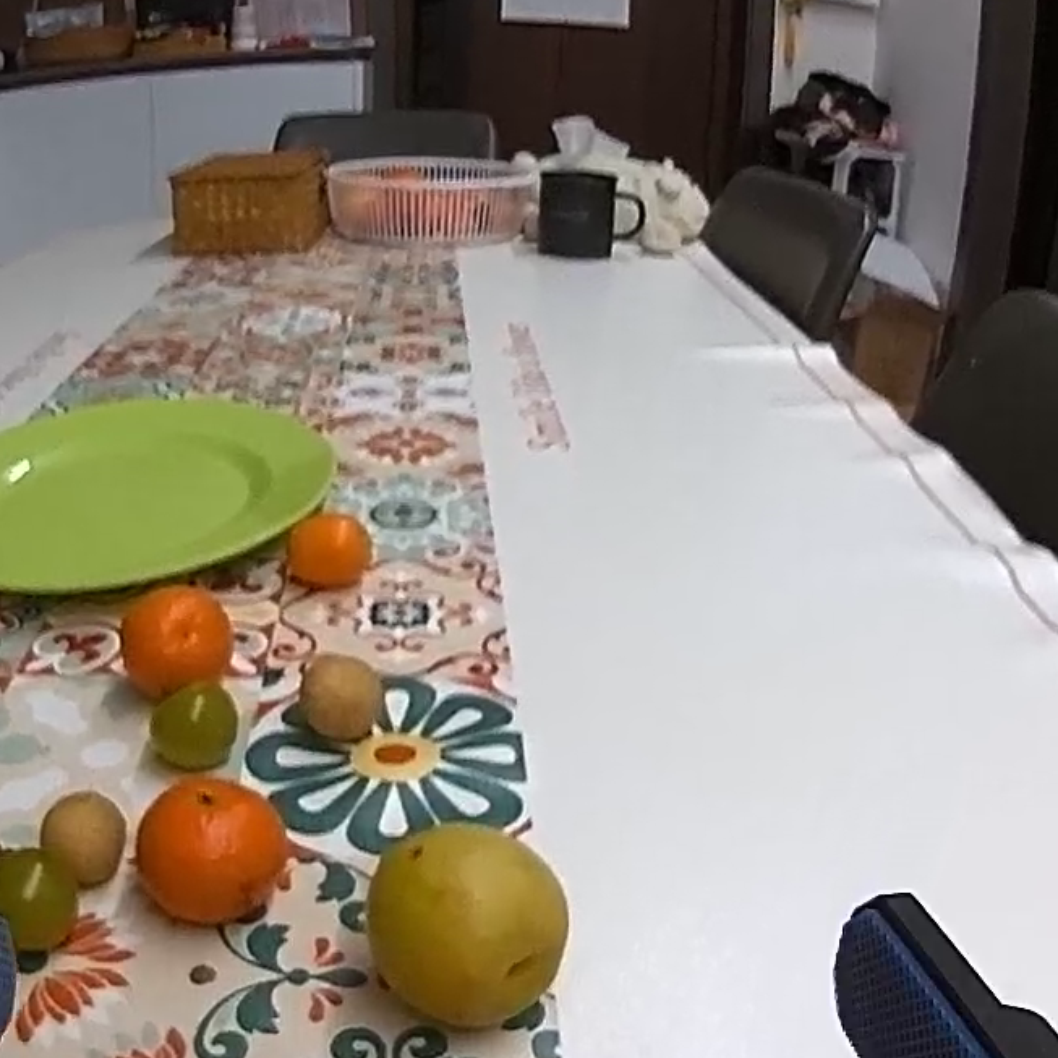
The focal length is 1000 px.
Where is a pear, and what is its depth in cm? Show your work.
Position in the image: (469, 925)
Opposite edges: (365, 925), (567, 925)
Apparent size = 567 − 365 = 202 px
Real size ≈ 4.7 cm
Depth = focal length × real size / apparent size = 1000 × 4.7 / 202 = 23.3 cm
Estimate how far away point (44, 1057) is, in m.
0.221
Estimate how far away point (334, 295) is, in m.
0.872
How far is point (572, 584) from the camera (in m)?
0.428
